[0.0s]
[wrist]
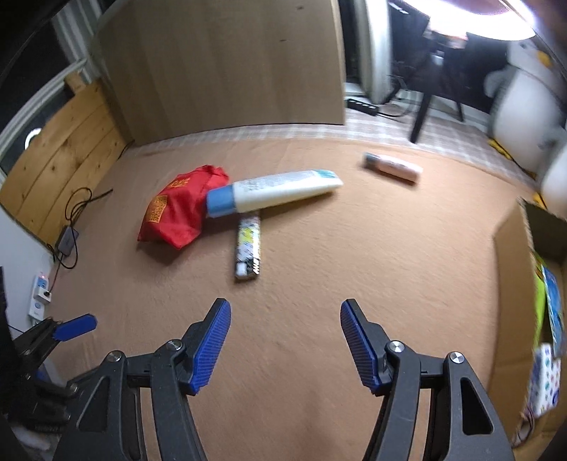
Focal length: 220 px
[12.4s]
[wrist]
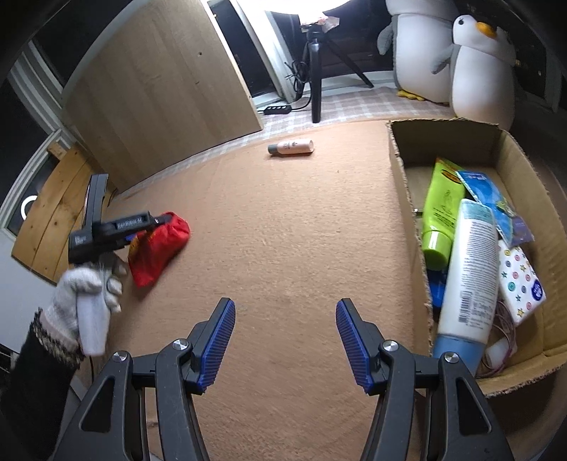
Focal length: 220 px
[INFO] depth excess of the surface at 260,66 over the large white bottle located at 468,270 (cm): 27.7
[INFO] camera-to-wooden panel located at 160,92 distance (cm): 33.0
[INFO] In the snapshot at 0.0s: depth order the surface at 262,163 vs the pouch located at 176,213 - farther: surface at 262,163
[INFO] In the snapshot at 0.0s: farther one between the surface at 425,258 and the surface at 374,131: surface at 374,131
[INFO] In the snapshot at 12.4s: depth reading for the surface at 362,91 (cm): 36.9
